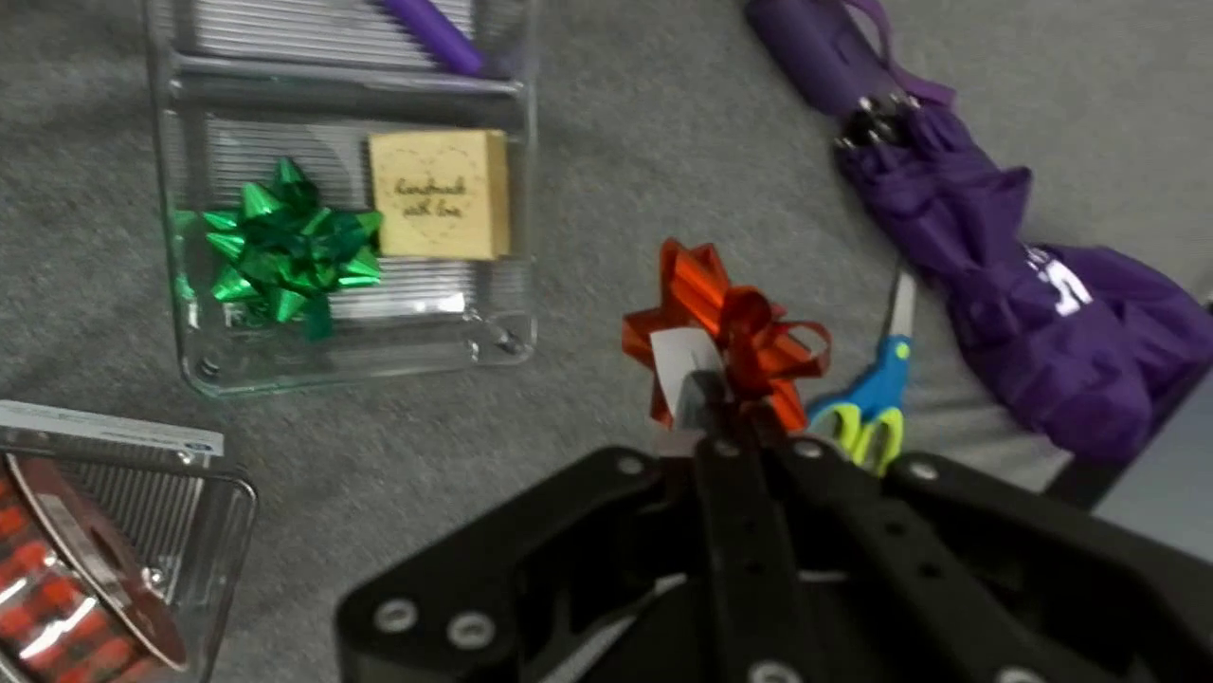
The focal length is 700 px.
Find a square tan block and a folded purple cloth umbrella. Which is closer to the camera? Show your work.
Square tan block: pixel (442, 194), depth ≈ 27.9 cm
Folded purple cloth umbrella: pixel (994, 255), depth ≈ 42.7 cm
Comparison: 27.9 < 42.7
Closer: square tan block
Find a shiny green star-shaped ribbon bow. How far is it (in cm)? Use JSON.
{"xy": [294, 243], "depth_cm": 27.6}
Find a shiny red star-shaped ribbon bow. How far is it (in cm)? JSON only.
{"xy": [758, 352], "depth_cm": 15.3}
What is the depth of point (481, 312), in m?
0.336
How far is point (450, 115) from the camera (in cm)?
31.1
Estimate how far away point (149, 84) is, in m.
0.264
